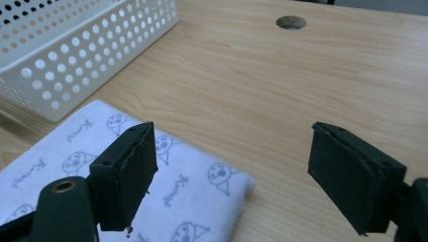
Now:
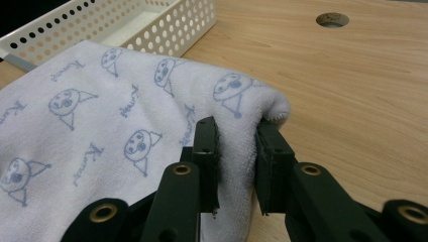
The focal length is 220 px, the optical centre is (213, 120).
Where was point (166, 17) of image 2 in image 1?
[118, 12]
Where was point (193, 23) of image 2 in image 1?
[151, 21]
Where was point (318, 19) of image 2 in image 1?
[279, 21]
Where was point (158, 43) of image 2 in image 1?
[111, 39]
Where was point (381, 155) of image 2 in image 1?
hidden
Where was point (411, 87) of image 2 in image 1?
[359, 86]
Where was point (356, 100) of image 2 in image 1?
[309, 98]
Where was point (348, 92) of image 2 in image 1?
[302, 90]
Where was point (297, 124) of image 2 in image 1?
[250, 122]
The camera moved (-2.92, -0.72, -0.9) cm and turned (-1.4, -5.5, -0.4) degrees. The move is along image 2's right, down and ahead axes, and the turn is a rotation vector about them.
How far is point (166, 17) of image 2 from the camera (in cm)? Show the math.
Match in image 1: (118, 12)
Lens distortion: small
Corrected for the turn = (118, 12) rotated by (1.4, 5.5, 0.4) degrees = (142, 9)
Shift in x = 142 − 166 = -24 px
Pixels from centre = 142 − 213 = -71 px
Depth = (focal length × move right − pixels from centre × move ahead) ÷ shift = (220 × (-2.92) − (-71) × (-0.9)) ÷ (-24) = (-642.4 − 63.9) ÷ (-24) = -706.3 ÷ (-24) = 29.4 cm
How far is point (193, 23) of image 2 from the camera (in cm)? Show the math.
Match in image 1: (151, 21)
Lens distortion: small
Corrected for the turn = (151, 21) rotated by (1.4, 5.5, 0.4) degrees = (173, 16)
Shift in x = 173 − 193 = -20 px
Pixels from centre = 173 − 213 = -40 px
Depth = (focal length × move right − pixels from centre × move ahead) ÷ shift = (220 × (-2.92) − (-40) × (-0.9)) ÷ (-20) = (-642.4 − 36) ÷ (-20) = -678.4 ÷ (-20) = 33.9 cm
